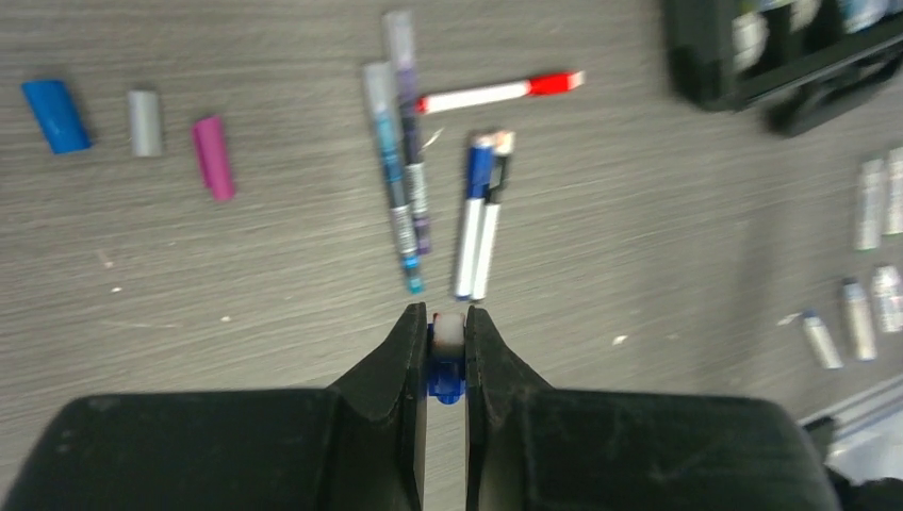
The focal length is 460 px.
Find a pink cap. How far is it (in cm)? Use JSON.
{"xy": [208, 127], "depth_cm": 22.8}
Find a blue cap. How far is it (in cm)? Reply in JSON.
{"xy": [45, 93], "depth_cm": 19.7}
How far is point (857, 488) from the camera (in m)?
0.484
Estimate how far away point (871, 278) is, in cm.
52.8
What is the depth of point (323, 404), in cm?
3.6
